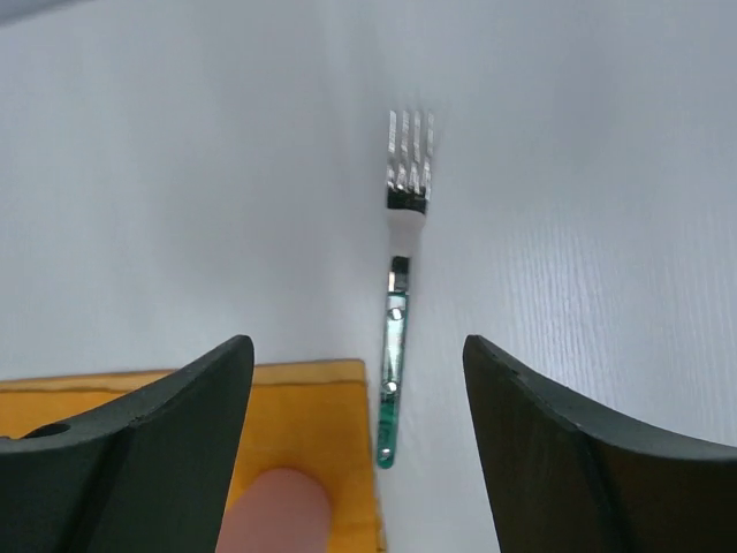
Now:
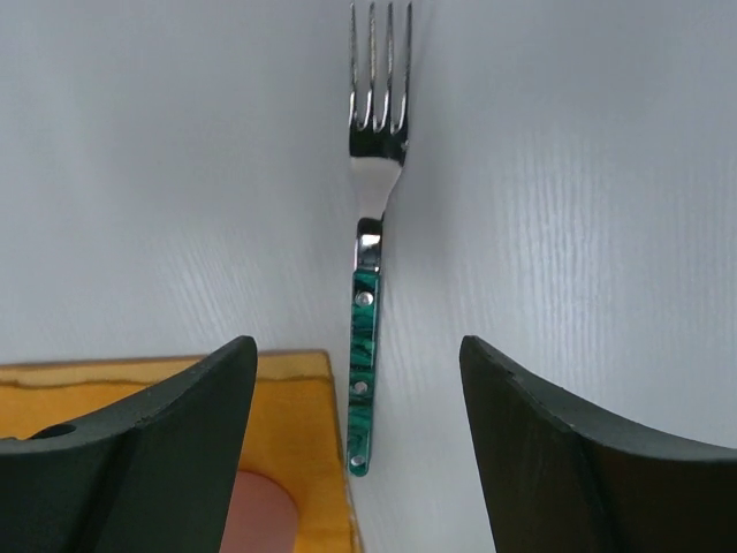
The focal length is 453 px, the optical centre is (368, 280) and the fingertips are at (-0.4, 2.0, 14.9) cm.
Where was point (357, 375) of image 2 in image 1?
[387, 377]
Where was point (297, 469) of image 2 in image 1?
[333, 464]
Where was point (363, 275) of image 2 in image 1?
[394, 297]
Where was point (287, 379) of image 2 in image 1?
[328, 383]
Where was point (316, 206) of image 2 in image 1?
[362, 246]
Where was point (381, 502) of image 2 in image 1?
[406, 495]
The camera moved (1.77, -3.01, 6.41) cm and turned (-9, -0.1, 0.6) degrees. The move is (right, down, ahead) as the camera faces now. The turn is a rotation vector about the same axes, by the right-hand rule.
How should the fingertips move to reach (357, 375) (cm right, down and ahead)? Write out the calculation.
Same point in image 1: (387, 377)
Lens distortion: small
Without the rotation = (387, 377) rotated by (9, 0.1, -0.6) degrees = (388, 304)
Shift in y = 304 - 375 = -71 px
Pixels from centre = 304 - 280 = 24 px
Depth = (focal length * move down - pixels from centre * move ahead) / shift = (453 * (-3.01) - 24 * 6.41) / (-71) = (-1363.53 - 153.84) / (-71) = -1517.37 / (-71) = 21.4 cm
Right of the camera = (x - centre x) * depth / focal length = (357 - 368) * 21.4 / 453 = -0.5 cm
Down from the camera = (y - centre y) * depth / focal length = (375 - 280) * 21.4 / 453 = 4.5 cm
From the fingertips = (right, down, depth) - fingertips = (-0.5, 4.5, 21.4) - (-0.4, 2.0, 14.9) = (-0.1, 2.5, 6.5) cm
Would the fingertips close on that exact spot? no
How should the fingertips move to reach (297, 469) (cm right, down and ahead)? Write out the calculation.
Same point in image 1: (333, 464)
Lens distortion: small
Without the rotation = (333, 464) rotated by (9, 0.1, -0.6) degrees = (337, 386)
Shift in y = 386 - 469 = -83 px
Pixels from centre = 386 - 280 = 106 px
Depth = (focal length * move down - pixels from centre * move ahead) / shift = (453 * (-3.01) - 106 * 6.41) / (-83) = (-1363.53 - 679.46) / (-83) = -2042.99 / (-83) = 24.6 cm
Right of the camera = (x - centre x) * depth / focal length = (297 - 368) * 24.6 / 453 = -3.9 cm
Down from the camera = (y - centre y) * depth / focal length = (469 - 280) * 24.6 / 453 = 10.3 cm
From the fingertips = (right, down, depth) - fingertips = (-3.9, 10.3, 24.6) - (-0.4, 2.0, 14.9) = (-3.5, 8.3, 9.7) cm
Would the fingertips close on that exact spot? no
